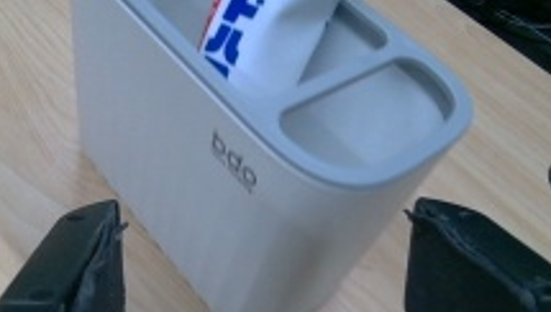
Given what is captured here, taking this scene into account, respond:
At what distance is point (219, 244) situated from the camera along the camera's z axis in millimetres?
198

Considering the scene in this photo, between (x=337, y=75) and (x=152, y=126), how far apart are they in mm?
68

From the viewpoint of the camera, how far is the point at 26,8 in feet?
1.10

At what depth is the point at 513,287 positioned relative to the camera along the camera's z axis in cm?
7.4

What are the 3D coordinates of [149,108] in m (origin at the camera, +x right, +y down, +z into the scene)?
(-0.044, -0.017, 0.195)

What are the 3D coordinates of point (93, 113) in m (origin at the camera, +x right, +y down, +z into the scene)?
(-0.079, -0.018, 0.238)

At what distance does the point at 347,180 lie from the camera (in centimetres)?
14.9

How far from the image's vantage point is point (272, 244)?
0.18m

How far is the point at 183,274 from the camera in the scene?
235 millimetres

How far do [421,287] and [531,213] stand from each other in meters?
0.26

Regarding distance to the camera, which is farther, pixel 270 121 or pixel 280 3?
pixel 280 3

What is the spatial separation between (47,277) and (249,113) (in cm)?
9.5

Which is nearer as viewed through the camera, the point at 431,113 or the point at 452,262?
the point at 452,262

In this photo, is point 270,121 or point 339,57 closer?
point 270,121

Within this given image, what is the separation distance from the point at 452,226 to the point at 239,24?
11.6cm

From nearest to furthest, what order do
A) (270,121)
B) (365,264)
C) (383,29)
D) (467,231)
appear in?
(467,231)
(270,121)
(383,29)
(365,264)

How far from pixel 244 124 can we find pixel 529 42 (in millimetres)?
1831

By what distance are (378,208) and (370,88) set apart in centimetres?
4.9

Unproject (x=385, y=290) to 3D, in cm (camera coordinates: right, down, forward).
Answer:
(5.2, 6.4, 26.7)

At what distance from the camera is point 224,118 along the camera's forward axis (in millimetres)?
163

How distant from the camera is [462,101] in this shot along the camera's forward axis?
0.595 ft

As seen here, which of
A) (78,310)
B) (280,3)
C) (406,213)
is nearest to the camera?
(78,310)

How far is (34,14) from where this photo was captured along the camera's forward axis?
0.33 meters
